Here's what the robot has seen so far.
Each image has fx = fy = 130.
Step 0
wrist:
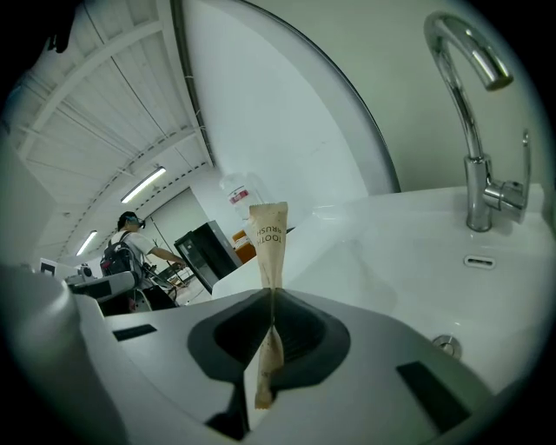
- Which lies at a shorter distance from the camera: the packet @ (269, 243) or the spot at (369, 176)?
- The packet @ (269, 243).
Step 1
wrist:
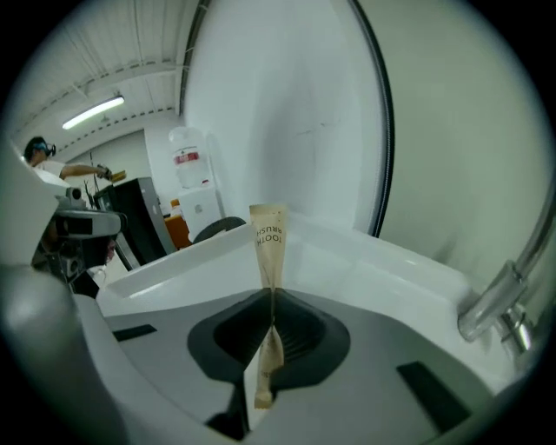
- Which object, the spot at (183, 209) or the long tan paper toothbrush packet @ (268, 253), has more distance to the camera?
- The spot at (183, 209).
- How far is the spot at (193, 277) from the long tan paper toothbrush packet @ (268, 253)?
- About 19.6 cm.
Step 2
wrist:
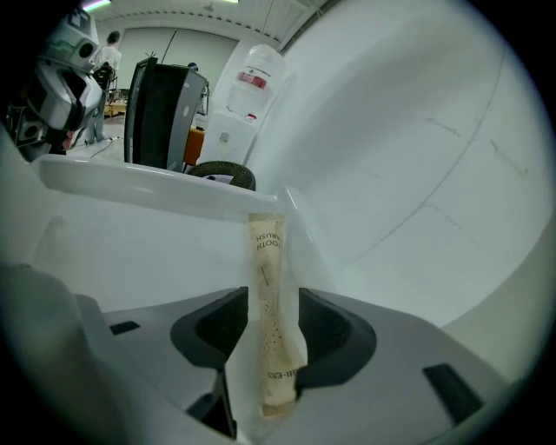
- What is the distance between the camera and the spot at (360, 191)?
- About 13.2 cm.
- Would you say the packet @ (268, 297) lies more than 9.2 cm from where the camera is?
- Yes.
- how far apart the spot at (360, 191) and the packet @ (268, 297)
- About 15.4 cm.
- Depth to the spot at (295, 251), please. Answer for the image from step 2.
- About 16.6 cm.
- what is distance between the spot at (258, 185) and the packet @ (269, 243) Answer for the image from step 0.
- About 110.8 cm.
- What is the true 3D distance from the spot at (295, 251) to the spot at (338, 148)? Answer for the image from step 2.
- About 16.4 cm.
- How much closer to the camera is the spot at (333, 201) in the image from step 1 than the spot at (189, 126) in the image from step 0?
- 156.9 cm.
